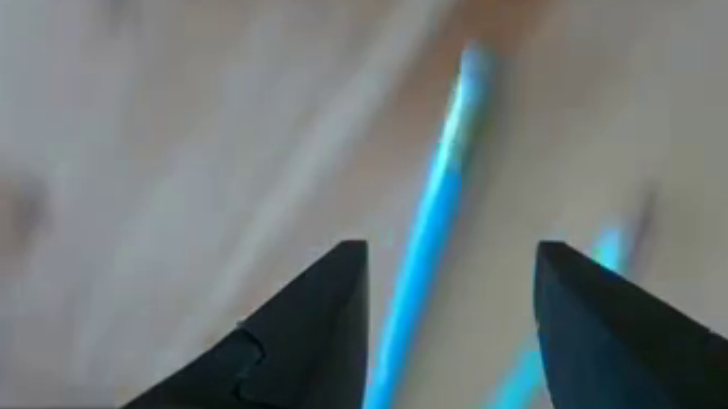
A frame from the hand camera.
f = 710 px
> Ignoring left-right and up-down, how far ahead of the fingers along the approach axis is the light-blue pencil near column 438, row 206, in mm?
About 40 millimetres.
